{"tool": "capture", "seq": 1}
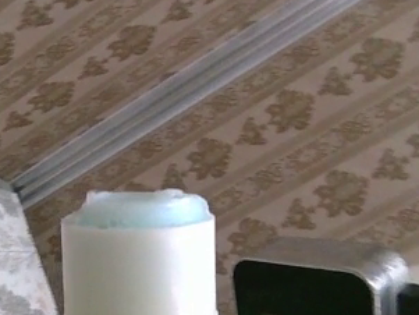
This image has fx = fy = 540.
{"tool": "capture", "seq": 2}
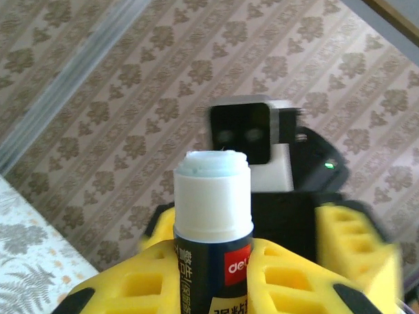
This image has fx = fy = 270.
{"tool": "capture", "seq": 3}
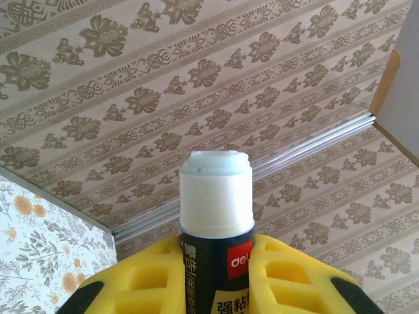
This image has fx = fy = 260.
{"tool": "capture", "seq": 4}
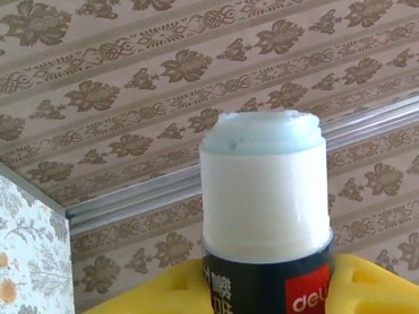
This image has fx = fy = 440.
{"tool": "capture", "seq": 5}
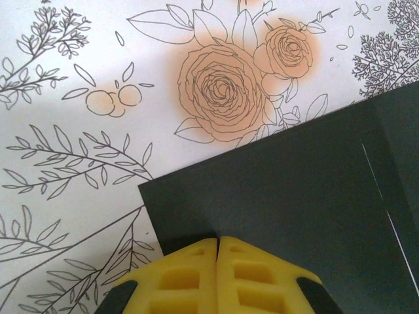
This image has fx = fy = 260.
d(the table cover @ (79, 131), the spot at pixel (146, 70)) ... 3.3 cm.
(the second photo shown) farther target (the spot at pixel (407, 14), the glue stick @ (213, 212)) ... The spot at pixel (407, 14).
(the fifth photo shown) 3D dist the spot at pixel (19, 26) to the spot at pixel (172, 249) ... 9.1 cm.
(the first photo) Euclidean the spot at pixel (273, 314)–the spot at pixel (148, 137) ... 73.1 cm.
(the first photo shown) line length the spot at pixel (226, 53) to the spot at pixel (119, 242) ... 78.8 cm.
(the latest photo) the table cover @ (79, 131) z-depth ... 8.6 cm.
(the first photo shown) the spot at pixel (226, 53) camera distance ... 84.1 cm.
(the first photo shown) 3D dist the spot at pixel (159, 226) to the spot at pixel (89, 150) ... 82.1 cm.
